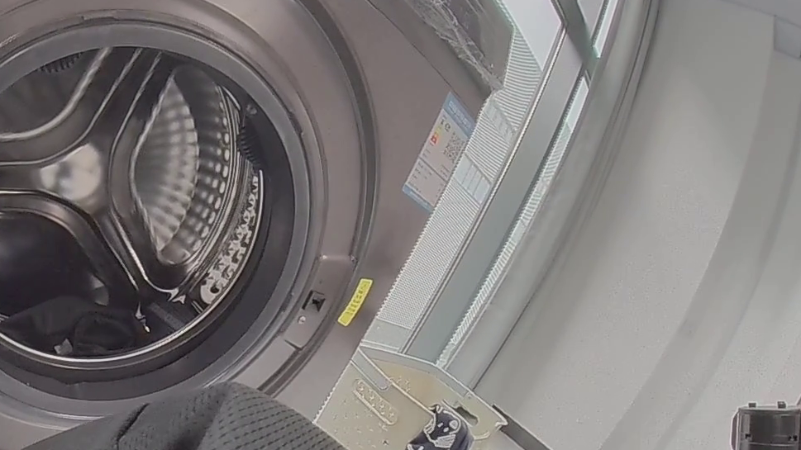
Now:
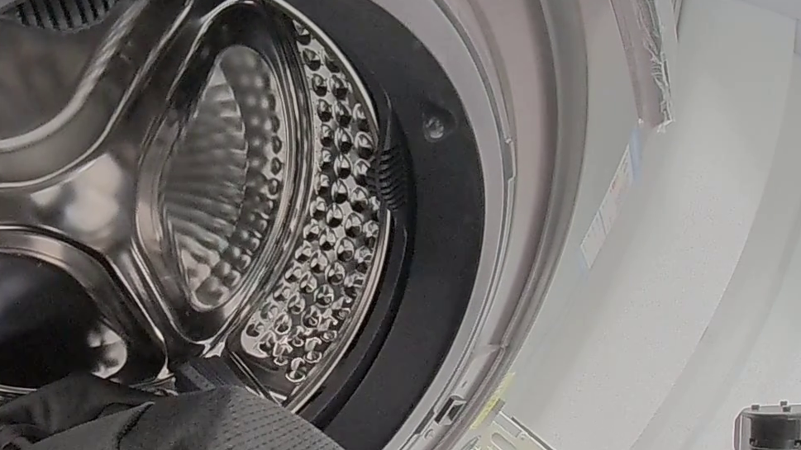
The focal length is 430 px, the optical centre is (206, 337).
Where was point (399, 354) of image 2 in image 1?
[267, 258]
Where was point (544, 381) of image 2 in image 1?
[523, 370]
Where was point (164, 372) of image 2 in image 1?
[139, 312]
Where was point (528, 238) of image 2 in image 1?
[344, 175]
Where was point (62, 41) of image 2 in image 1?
[59, 67]
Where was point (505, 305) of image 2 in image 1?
[339, 223]
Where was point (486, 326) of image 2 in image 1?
[326, 238]
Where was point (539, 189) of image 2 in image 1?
[343, 142]
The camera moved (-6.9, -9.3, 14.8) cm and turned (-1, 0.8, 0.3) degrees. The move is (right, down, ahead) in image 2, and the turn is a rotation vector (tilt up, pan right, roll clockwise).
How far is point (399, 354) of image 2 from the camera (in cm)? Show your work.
In image 1: (267, 258)
Lens distortion: too large to triangulate
Depth: about 25.5 cm
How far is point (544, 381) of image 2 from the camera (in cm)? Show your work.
In image 1: (523, 370)
Lens distortion: too large to triangulate
Depth: about 184.9 cm
